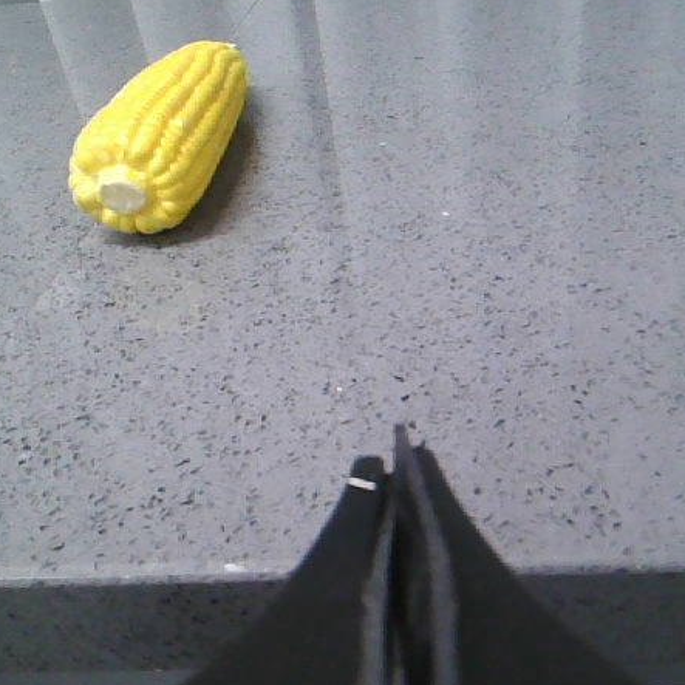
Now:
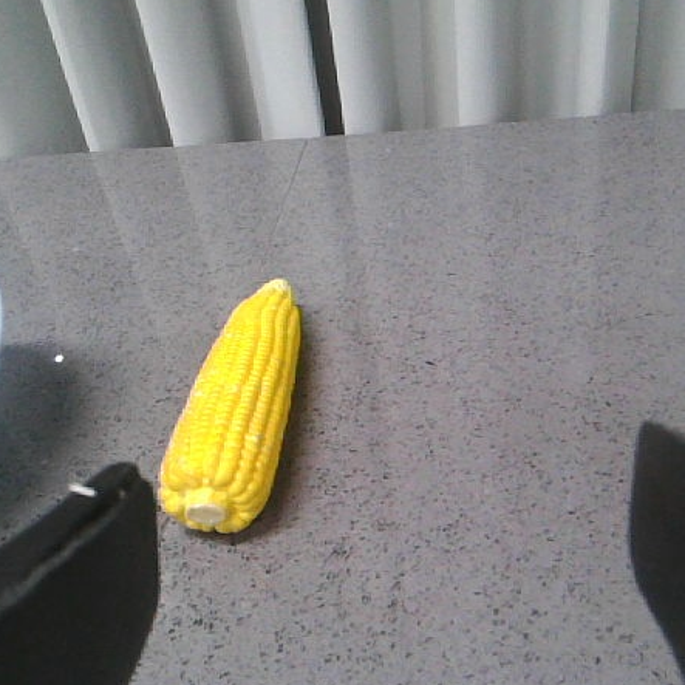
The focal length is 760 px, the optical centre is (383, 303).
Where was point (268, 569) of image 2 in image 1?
[196, 263]
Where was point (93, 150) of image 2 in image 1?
[43, 0]
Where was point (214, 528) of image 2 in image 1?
[134, 222]
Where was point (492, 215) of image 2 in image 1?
[465, 19]
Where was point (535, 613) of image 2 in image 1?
[498, 278]
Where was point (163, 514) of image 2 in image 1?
[81, 230]
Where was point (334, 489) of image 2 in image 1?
[277, 206]
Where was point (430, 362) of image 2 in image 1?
[391, 116]
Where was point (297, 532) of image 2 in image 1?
[232, 237]
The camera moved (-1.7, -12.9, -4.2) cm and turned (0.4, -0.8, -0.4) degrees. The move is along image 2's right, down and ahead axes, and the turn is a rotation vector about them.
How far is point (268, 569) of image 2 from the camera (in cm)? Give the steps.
Match in image 1: (196, 263)
Lens distortion: small
Without the rotation = (196, 263) rotated by (-0.4, 0.8, 0.4) degrees = (208, 267)
Disparity in y = 267 - 569 = -302 px
Pixels from centre = 267 - 303 = -36 px
Depth = (focal length × move down - pixels from centre × move ahead) / disparity = (760 × (-12.9) - (-36) × (-4.2)) / (-302) = (-9804 - 151.2) / (-302) = -9955.2 / (-302) = 33.0 cm
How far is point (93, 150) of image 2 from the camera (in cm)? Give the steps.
Match in image 1: (43, 0)
Lens distortion: small
Without the rotation = (43, 0) rotated by (-0.4, 0.8, 0.4) degrees = (59, 6)
Disparity in y = 6 - 150 = -144 px
Pixels from centre = 6 - 303 = -297 px
Depth = (focal length × move down - pixels from centre × move ahead) / disparity = (760 × (-12.9) - (-297) × (-4.2)) / (-144) = (-9804 - 1247.4) / (-144) = -11051.4 / (-144) = 76.7 cm
